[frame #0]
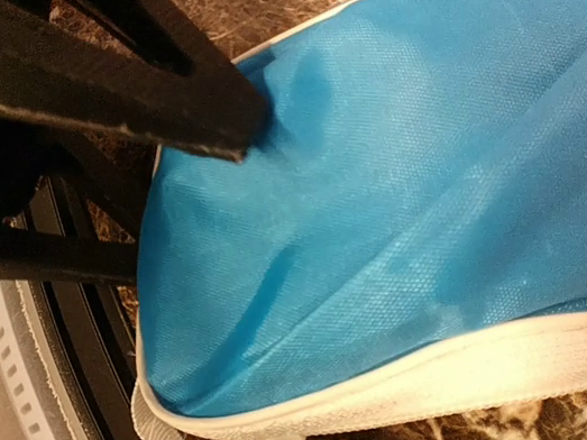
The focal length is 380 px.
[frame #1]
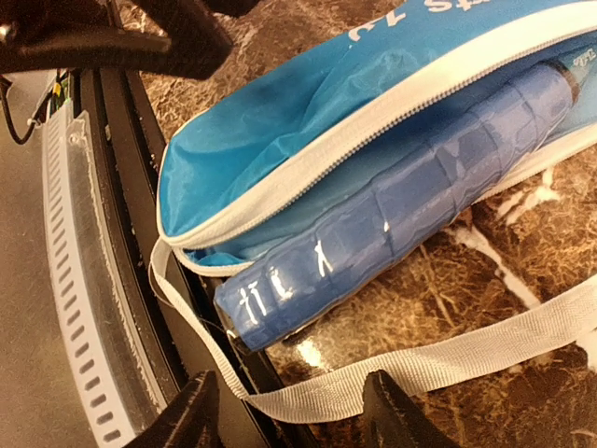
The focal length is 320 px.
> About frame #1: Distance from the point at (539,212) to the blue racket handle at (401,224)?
Roughly 0.07 m.
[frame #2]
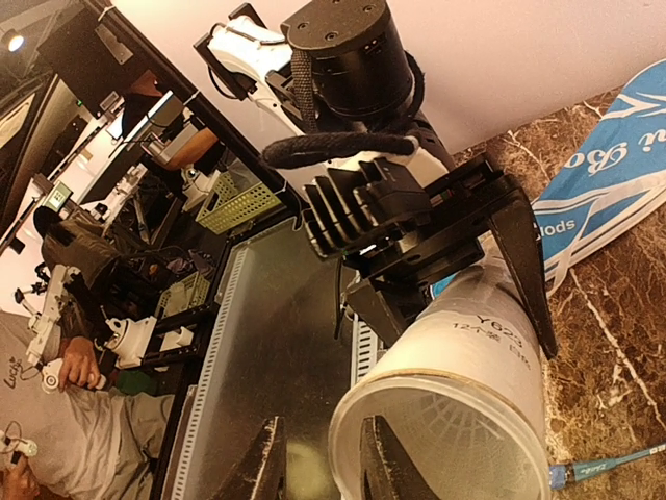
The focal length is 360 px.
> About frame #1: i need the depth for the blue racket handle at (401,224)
It's 0.09 m away.
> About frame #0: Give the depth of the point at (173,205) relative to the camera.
That's 0.08 m.
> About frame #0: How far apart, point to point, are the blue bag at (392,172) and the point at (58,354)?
I'd say 0.15 m.
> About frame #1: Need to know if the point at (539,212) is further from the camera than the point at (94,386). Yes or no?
no
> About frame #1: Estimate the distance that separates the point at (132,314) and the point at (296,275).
About 0.11 m apart.
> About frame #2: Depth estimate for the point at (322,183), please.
I'd say 0.11 m.
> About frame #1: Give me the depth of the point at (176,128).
Estimated at 0.18 m.
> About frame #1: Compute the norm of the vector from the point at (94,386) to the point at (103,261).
It's about 0.07 m.
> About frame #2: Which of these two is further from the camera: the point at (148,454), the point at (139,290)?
The point at (139,290) is further.
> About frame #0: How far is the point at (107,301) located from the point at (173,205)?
About 0.07 m.
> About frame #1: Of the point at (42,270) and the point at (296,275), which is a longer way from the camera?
I'd go with the point at (42,270).
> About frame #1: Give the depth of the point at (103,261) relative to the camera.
Roughly 0.17 m.
